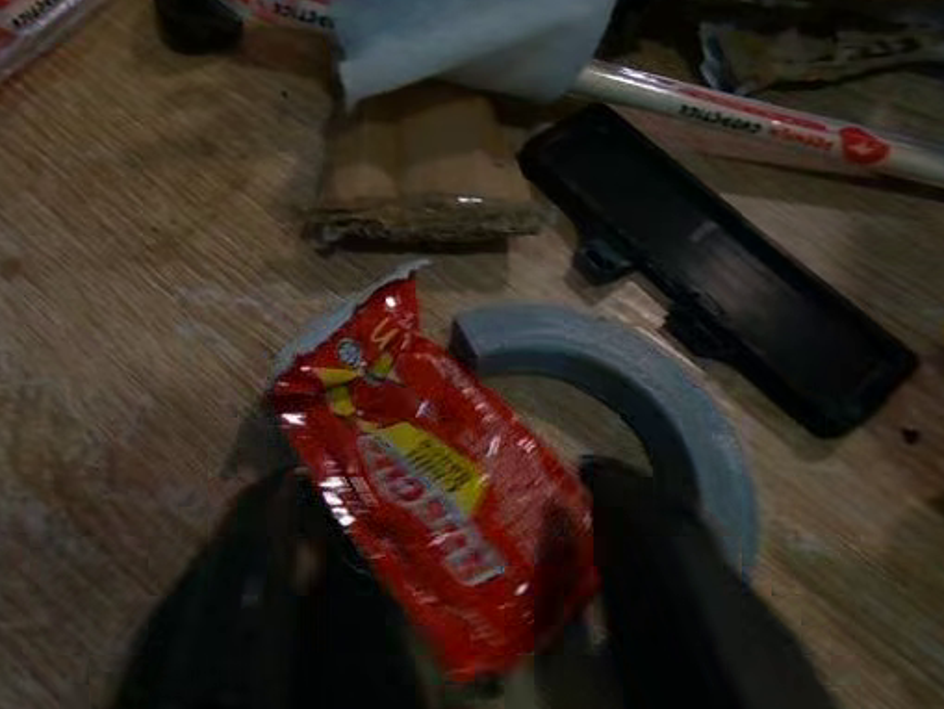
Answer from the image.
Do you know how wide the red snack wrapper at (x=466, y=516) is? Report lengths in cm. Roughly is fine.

About 3 cm.

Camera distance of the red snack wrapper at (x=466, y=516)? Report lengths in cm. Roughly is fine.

About 11 cm.

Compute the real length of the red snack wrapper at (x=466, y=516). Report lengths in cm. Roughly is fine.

About 6 cm.

